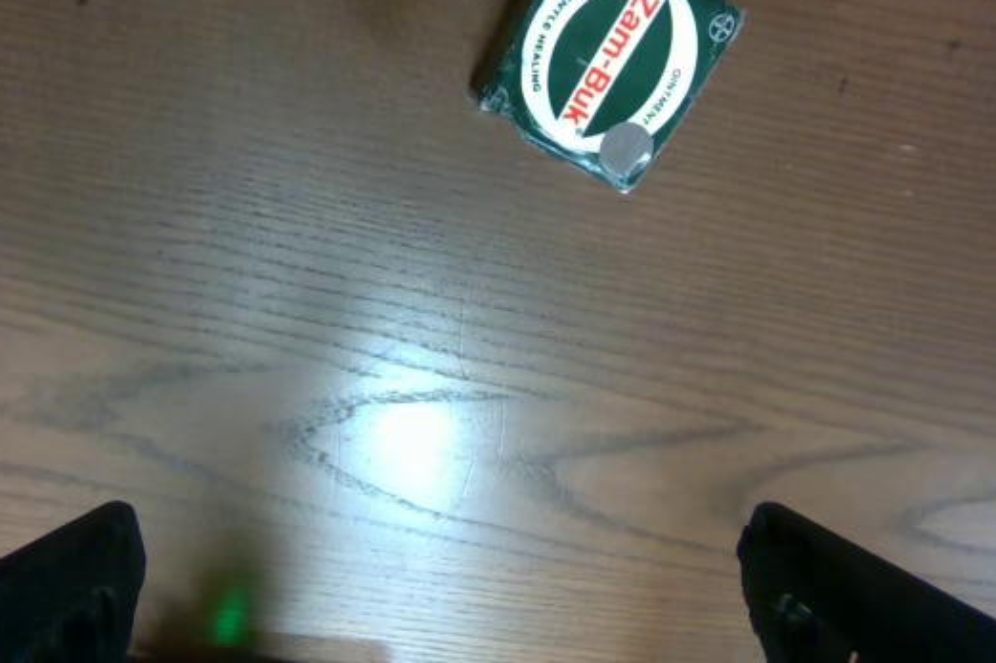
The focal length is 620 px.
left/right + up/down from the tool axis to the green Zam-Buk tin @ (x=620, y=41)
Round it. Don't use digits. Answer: Six centimetres to the right, seven centimetres up.
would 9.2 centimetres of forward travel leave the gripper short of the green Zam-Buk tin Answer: Yes.
